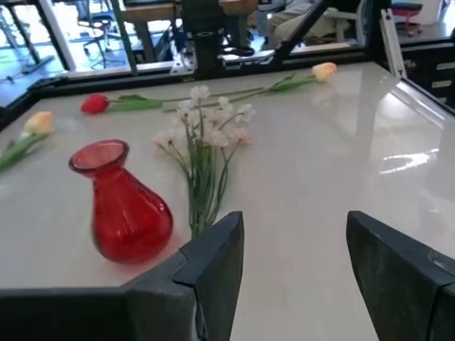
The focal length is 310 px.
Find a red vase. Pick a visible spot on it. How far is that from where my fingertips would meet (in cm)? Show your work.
Where the fingertips would meet: pixel (294, 227), depth ~ 11.0 cm
Red vase: pixel (132, 223), depth ~ 25.0 cm
Forward = object depth - fingertip depth = 25.0 - 11.0 = 14.0 cm
Right of the fingertips ~ -12.0 cm
Down from the fingertips ~ 2.1 cm
Total distance = sqrt(forward**2 + right**2 + down**2) = sqrt(14.0**2 + (-12.0)**2 + 2.1**2) = 18.6 cm
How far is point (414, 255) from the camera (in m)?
0.072
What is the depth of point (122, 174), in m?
0.243
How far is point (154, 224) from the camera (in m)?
0.263
